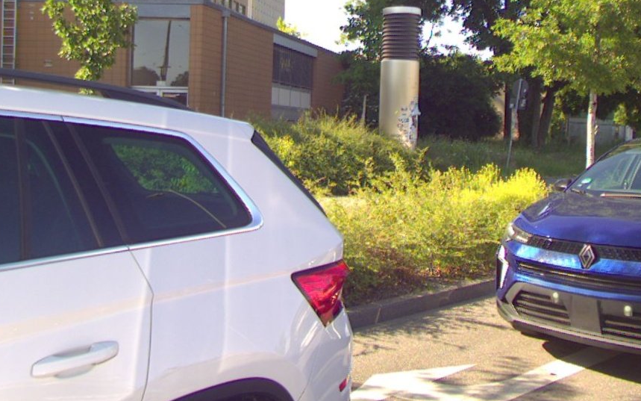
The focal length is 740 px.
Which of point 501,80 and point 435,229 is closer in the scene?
point 435,229

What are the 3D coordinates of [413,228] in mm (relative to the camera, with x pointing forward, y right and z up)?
(8268, 996, -282)

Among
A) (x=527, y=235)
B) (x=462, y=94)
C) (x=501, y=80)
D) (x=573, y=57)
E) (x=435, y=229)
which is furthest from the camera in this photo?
(x=462, y=94)

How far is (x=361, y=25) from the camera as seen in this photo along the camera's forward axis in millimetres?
22130

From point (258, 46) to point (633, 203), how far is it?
22.5m

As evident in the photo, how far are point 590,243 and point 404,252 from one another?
253 cm

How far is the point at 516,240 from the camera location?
5588 mm

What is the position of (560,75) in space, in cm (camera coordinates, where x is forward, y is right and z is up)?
(1207, 376, 193)

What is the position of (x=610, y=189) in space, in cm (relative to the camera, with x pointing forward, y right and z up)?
(586, 217, 10)

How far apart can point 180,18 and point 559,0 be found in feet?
47.9

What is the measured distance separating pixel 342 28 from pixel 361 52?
3.52 feet

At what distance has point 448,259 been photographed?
7.93 metres

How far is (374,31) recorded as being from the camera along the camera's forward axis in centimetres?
2202

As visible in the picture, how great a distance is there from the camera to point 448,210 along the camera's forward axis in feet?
27.4

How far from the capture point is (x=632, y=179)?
711 centimetres

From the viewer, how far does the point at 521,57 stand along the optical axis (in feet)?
39.3

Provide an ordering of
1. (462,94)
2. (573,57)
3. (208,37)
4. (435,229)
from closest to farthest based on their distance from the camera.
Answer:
(435,229), (573,57), (208,37), (462,94)

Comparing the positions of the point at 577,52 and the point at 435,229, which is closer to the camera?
the point at 435,229

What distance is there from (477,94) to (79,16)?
2927cm

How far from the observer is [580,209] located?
5307mm

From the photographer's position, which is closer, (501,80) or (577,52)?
(577,52)

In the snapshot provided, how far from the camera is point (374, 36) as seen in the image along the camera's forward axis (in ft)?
74.6

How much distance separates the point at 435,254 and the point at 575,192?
213 centimetres
